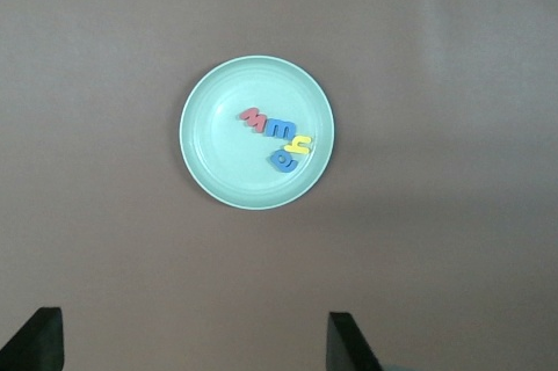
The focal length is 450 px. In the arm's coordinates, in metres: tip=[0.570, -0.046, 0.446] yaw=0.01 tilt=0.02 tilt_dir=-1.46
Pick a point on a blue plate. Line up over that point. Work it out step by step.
Blue plate: at (237, 157)
Where the gripper would land: (216, 175)
Gap right in the picture ≈ 0.029 m
Gap up in the picture ≈ 0.024 m
Picture right, in the arm's axes = (cos(yaw), sin(yaw)) = (cos(0.01), sin(0.01)) = (1.000, 0.010)
Picture up, in the arm's axes = (-sin(yaw), cos(yaw)) = (-0.010, 1.000)
Move = gap right × picture right + gap up × picture up = 0.029 × (1.000, 0.010) + 0.024 × (-0.010, 1.000) = (0.029, 0.024) m
Goal = tip + move = (0.570, -0.046) + (0.029, 0.024) = (0.599, -0.022) m
Distance to move = √(0.029² + 0.024²) = 0.038 m
Lined up before moving (within 0.02 m)? 0.038 ≥ 0.02, so no
